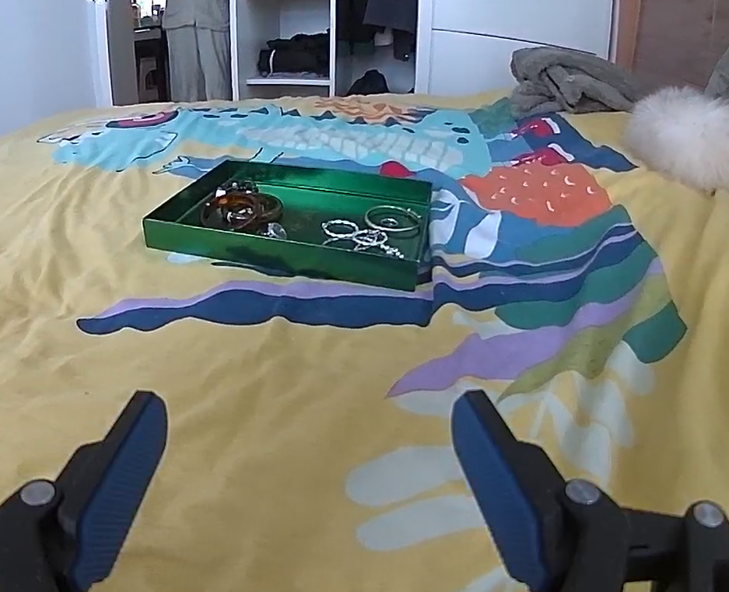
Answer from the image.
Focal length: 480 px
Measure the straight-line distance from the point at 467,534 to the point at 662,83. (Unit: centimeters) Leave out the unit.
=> 129.5
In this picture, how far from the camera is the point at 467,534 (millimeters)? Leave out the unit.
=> 240
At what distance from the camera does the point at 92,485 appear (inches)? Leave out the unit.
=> 2.8
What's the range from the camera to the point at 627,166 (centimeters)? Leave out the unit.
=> 54.9
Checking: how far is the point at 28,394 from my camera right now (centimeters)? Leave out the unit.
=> 29.7
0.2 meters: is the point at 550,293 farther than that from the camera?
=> Yes
